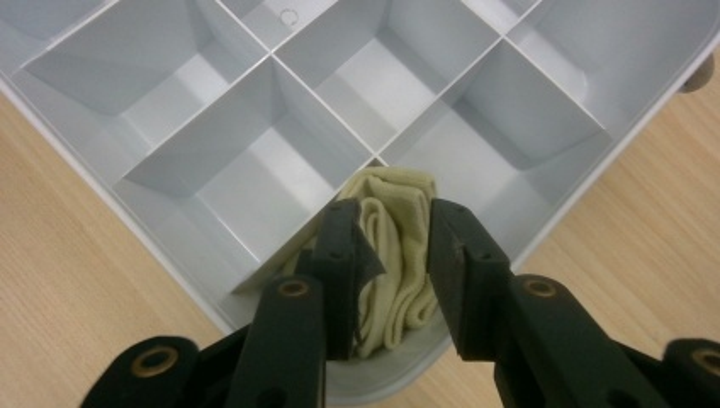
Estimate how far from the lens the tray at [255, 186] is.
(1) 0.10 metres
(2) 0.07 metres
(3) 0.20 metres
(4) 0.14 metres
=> 3
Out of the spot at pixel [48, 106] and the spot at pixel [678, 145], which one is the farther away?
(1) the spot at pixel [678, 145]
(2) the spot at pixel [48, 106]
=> 1
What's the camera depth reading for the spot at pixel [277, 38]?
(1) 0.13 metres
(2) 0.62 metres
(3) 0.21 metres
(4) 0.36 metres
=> 3
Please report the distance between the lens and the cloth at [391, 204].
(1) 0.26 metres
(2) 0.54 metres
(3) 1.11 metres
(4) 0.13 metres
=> 4
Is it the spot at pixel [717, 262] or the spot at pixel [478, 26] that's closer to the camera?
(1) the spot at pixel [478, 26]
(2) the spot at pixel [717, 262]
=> 1
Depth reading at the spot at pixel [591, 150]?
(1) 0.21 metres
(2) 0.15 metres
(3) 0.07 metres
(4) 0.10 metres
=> 2
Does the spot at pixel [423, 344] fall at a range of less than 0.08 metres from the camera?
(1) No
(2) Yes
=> 1
